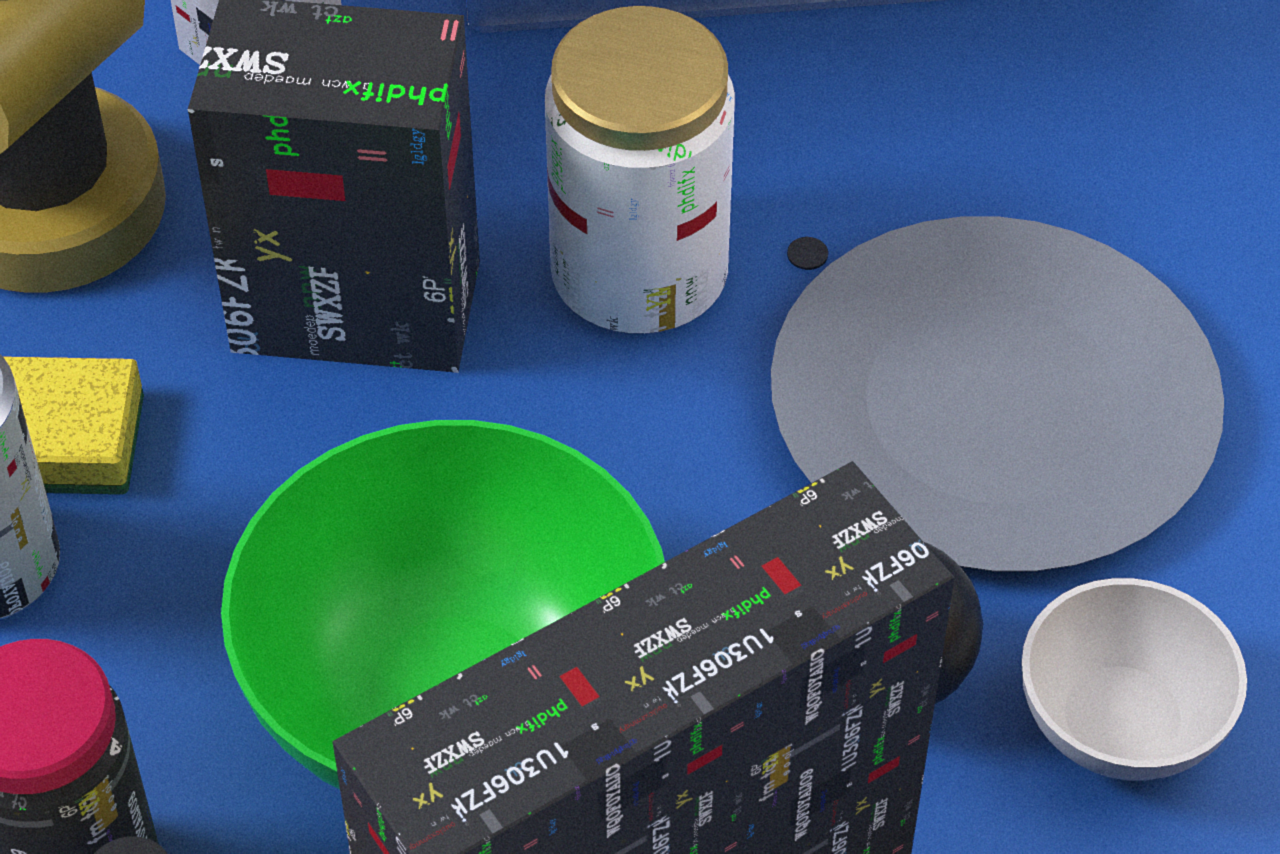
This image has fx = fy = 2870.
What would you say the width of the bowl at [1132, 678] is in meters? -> 0.09 m
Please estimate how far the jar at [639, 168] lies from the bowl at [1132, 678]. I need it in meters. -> 0.30 m
